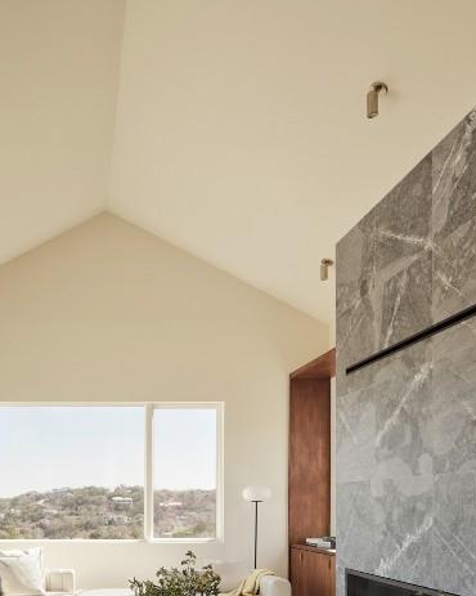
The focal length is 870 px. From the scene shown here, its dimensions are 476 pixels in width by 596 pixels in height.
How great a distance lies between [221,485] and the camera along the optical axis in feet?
29.5

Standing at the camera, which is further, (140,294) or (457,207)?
(140,294)

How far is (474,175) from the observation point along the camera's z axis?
16.2 ft

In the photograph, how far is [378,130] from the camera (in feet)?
18.1

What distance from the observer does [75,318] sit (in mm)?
9054

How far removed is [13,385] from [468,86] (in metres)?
5.74

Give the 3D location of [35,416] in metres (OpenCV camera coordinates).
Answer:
(-2.12, 1.24, 8.97)

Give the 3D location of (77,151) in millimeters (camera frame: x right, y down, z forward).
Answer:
(-1331, -1214, 7278)

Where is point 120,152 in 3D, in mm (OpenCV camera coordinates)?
(-1035, -1271, 7714)

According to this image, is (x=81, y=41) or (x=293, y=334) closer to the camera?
(x=81, y=41)

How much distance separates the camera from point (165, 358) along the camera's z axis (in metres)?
9.09

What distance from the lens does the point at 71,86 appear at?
6126 millimetres

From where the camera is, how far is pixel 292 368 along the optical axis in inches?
364

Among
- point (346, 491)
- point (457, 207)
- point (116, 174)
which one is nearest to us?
point (457, 207)

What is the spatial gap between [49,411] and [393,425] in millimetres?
4289

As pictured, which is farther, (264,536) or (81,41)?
(264,536)

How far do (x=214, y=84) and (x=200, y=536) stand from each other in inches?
195

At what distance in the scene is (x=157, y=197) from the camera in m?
8.24

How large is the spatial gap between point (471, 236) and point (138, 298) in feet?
15.9

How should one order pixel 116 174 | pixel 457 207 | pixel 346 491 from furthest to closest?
1. pixel 116 174
2. pixel 346 491
3. pixel 457 207

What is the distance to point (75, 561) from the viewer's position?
28.1 ft

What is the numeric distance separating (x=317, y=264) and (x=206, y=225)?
1148 mm

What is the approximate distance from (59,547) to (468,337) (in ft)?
17.5
